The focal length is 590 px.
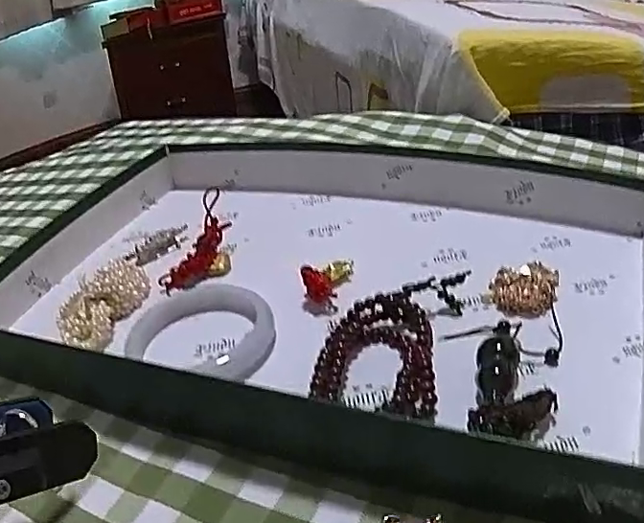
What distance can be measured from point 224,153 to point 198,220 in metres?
0.056

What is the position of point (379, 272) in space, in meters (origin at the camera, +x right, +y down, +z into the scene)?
(0.028, 0.005, 0.291)

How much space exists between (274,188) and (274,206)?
0.95 inches

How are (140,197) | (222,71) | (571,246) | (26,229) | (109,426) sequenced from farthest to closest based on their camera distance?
(222,71) > (26,229) > (140,197) > (571,246) > (109,426)

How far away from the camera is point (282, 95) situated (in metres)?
1.681

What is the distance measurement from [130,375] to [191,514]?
0.055m

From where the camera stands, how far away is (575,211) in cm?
31.0

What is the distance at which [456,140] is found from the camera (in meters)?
0.473

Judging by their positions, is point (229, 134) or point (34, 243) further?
point (229, 134)

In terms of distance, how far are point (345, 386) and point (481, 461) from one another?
7.7cm

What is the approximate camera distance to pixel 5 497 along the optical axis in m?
0.128

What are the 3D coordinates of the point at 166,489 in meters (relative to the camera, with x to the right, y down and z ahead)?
(-0.057, 0.077, 0.192)

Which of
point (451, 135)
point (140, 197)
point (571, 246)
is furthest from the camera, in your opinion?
point (451, 135)

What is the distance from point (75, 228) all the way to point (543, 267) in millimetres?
273

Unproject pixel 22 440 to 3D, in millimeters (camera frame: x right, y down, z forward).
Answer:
(-85, 44, 144)

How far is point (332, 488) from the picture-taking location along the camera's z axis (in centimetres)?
18.3

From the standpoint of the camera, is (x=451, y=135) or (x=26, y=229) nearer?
(x=26, y=229)

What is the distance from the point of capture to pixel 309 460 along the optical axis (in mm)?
190

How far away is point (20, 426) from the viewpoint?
6.79 inches

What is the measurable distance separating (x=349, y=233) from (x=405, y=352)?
11.5 cm

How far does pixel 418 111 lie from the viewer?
614mm

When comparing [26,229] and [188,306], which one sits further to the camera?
[26,229]

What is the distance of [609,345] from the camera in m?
0.224
